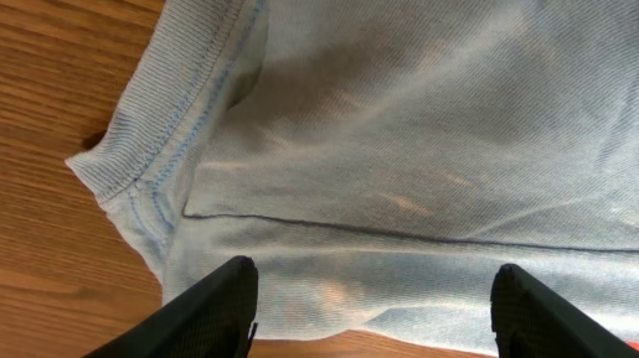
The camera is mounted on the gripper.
Compute the left/right, up/down and forward/back components of the move to the cloth at (x=446, y=96), in the hand frame. Answer in a sentence.
Measured from the fingertips in the gripper frame, the cloth at (x=446, y=96) lies 20 mm to the right, 32 mm up and 36 mm forward.
